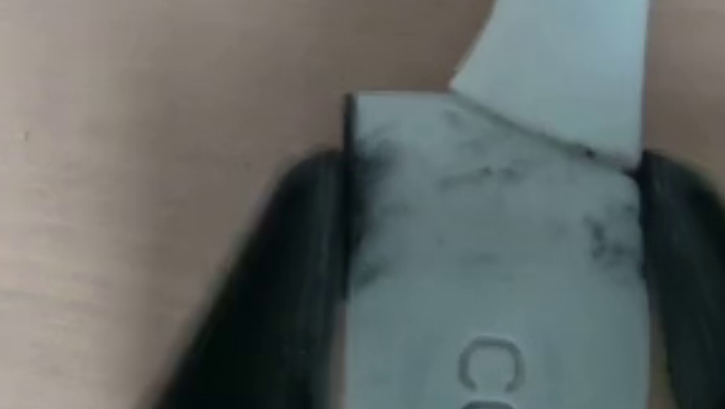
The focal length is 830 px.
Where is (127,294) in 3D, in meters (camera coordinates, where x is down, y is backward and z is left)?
(0.016, -0.147, 0.040)

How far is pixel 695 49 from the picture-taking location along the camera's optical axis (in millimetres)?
143

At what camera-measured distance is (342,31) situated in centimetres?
15.1

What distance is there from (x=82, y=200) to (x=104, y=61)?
0.084 feet

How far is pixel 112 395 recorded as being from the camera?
0.475 ft

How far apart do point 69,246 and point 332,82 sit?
0.179 ft

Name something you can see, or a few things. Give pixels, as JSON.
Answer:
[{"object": "knife", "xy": [498, 329]}]

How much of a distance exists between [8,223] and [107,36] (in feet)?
0.123

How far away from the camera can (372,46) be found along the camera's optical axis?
150 millimetres

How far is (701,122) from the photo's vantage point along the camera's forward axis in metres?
0.142

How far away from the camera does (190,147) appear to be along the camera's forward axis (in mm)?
150

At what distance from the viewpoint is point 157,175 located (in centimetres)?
14.9

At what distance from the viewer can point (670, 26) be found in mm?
143

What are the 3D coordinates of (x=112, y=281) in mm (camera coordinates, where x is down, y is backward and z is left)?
(13, -147, 43)

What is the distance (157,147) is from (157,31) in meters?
0.022
